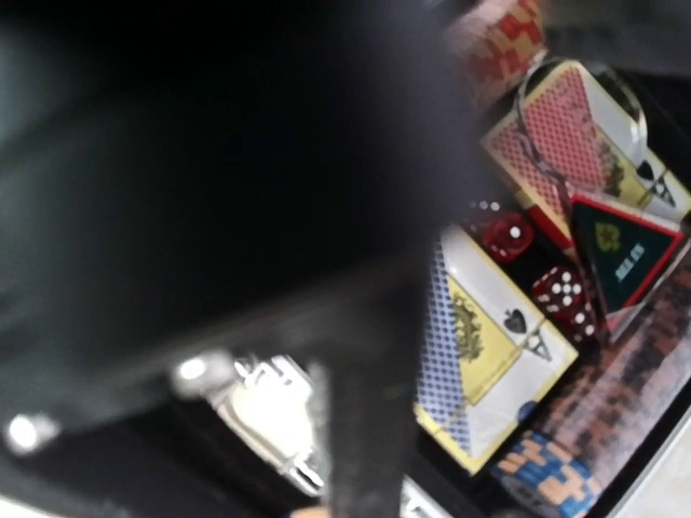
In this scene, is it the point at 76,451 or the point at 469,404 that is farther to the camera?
the point at 469,404

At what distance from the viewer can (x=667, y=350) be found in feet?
0.648

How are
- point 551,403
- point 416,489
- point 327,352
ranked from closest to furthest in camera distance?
1. point 327,352
2. point 416,489
3. point 551,403

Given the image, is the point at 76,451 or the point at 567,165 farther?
the point at 567,165

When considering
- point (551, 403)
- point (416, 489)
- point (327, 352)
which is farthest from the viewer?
point (551, 403)

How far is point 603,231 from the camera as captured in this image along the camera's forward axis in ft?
0.706

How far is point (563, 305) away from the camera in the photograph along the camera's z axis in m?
0.219

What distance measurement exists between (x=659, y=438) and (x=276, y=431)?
0.157 metres

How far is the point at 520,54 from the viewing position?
0.692ft

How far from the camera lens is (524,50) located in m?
0.211

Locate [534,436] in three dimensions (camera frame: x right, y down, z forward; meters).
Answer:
(0.074, 0.067, 0.198)

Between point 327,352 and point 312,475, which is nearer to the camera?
point 327,352

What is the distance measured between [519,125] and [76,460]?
20.7 centimetres

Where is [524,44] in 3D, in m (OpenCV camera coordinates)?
(0.075, -0.088, 0.210)

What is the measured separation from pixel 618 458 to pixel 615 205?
103 mm

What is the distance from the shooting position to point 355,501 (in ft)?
0.214

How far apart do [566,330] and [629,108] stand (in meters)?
0.103

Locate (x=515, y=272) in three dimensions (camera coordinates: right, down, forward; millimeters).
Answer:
(72, 5, 220)

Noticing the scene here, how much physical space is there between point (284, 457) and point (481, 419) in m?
0.078

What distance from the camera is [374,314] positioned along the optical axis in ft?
0.144

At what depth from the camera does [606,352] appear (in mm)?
206

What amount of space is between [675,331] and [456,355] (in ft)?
0.299

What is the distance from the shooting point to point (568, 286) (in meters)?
0.219
